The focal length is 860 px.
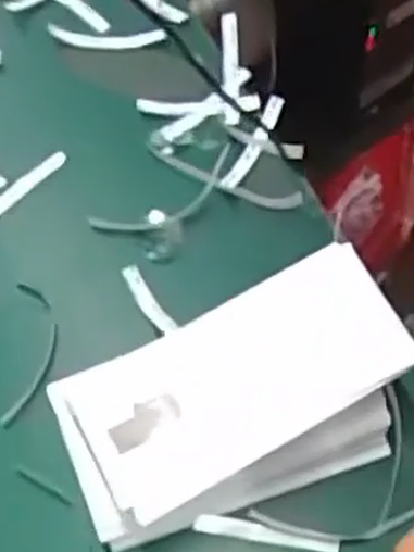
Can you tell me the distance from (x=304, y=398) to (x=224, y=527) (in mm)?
98

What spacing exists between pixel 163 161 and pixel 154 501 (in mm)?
275

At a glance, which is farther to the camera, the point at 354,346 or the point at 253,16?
the point at 253,16

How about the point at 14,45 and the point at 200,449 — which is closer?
the point at 200,449

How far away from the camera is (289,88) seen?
0.902 m

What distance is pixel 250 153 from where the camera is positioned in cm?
63.0

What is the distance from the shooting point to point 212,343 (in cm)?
49.0

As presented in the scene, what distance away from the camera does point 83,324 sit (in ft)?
1.862

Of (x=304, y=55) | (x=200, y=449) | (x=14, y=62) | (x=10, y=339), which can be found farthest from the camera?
(x=304, y=55)

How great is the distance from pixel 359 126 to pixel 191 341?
53.6 cm

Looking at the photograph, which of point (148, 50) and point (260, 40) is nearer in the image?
point (148, 50)

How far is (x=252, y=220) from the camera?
1.991 ft

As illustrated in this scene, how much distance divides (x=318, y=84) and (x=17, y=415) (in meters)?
0.513

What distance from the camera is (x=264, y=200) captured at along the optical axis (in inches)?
23.91

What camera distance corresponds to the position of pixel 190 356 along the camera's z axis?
486mm

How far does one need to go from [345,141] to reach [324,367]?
0.537m

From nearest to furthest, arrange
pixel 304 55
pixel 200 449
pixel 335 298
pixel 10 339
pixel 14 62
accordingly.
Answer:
pixel 200 449, pixel 335 298, pixel 10 339, pixel 14 62, pixel 304 55

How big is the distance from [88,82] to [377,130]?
41.0 cm

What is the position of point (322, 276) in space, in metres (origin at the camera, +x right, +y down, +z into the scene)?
(0.068, 0.001, 0.508)

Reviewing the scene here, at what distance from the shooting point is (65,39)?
0.666 metres

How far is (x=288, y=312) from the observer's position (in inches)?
19.63

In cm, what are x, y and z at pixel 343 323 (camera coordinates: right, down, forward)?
(7.8, 2.7, 48.9)

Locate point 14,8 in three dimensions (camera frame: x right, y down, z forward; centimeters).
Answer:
(-14.3, -19.6, 68.4)
